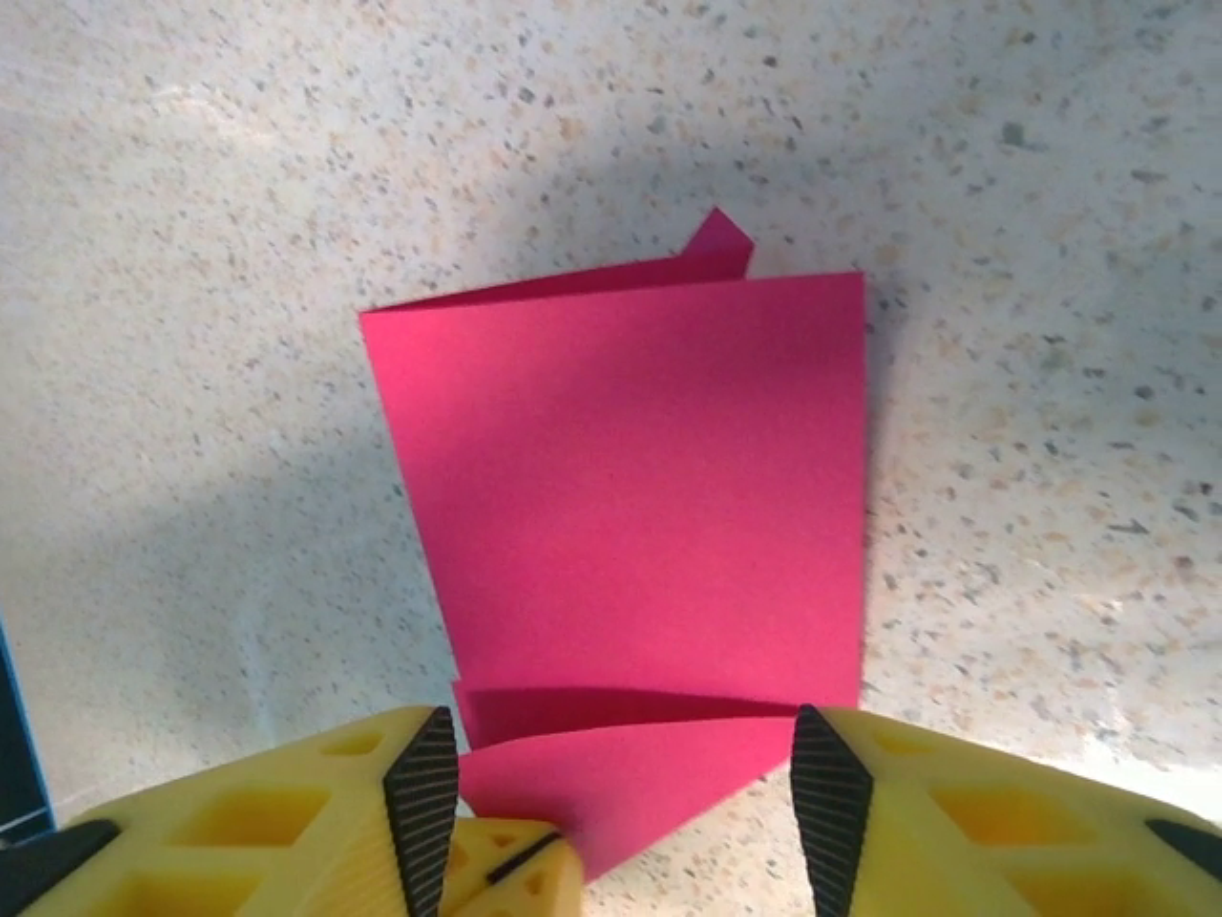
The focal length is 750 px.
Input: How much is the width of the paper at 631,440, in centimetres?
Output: approximately 9.2 centimetres
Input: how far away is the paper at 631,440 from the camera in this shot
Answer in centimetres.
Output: approximately 13.6 centimetres
